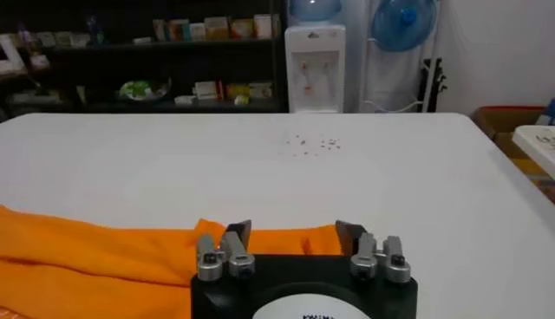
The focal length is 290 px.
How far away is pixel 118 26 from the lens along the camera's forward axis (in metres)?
1.887

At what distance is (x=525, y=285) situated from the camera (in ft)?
0.888

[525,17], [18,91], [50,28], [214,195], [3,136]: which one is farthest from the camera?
[18,91]

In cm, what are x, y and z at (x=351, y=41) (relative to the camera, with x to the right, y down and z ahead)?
(41.4, -71.0, 167.3)

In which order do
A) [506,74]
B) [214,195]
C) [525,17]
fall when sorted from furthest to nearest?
[506,74], [525,17], [214,195]

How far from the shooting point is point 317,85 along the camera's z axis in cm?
150.4

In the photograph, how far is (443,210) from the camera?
1.205ft

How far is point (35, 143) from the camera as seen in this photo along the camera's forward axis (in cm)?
65.7

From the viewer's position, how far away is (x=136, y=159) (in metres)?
0.548

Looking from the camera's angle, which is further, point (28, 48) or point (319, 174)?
point (28, 48)

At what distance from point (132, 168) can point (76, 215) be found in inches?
4.97

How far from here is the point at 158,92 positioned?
1886 millimetres

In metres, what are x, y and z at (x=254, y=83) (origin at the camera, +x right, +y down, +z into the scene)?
(-0.167, -0.499, 1.818)

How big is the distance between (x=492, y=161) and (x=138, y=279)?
0.523 metres

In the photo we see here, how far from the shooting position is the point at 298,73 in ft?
4.834

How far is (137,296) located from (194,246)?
7.6cm

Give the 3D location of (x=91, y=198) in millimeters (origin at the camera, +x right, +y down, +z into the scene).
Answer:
(-300, 56, 451)

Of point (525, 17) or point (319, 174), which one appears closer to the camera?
point (319, 174)

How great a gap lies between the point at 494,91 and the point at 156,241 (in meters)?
1.994

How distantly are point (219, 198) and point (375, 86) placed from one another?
1.601 m

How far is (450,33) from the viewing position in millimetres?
1563

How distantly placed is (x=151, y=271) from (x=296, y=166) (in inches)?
10.54

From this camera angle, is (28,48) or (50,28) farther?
(50,28)
